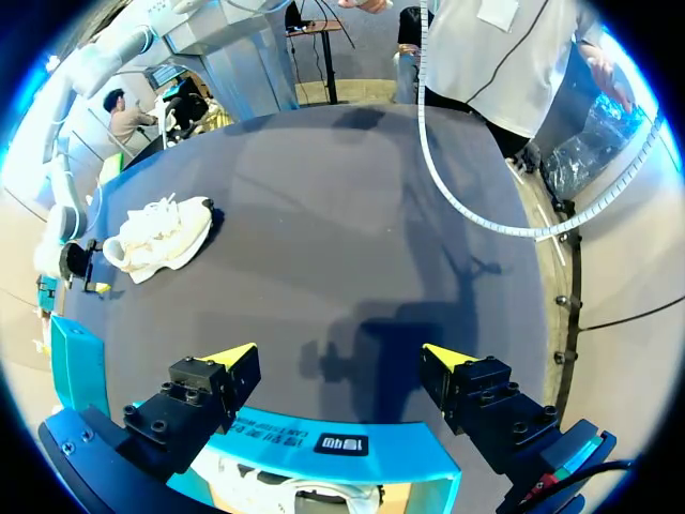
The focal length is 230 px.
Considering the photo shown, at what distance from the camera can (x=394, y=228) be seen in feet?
1.118

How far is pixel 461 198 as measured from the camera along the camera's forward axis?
0.347 m

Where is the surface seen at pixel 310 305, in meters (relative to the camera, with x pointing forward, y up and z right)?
(0.315, -0.062, -0.042)

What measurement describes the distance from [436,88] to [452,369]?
2.146 ft

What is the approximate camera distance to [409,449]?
16.9 centimetres

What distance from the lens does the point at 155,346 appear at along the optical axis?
1.028 ft

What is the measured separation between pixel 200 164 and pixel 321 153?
1.052ft

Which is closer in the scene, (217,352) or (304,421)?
(304,421)

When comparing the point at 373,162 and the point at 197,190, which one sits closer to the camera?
the point at 373,162

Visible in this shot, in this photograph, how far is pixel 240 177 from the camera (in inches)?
16.29

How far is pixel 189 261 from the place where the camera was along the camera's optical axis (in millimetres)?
362

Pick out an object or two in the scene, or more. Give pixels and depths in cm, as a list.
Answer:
- table shoe (162, 237): 30.4 cm

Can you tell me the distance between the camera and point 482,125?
41.1 cm

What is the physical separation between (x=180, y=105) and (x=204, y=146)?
86.88 inches

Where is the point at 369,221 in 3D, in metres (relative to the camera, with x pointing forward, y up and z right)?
(0.349, 0.064, 0.045)

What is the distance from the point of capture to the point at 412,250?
326 mm

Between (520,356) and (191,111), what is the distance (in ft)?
10.203
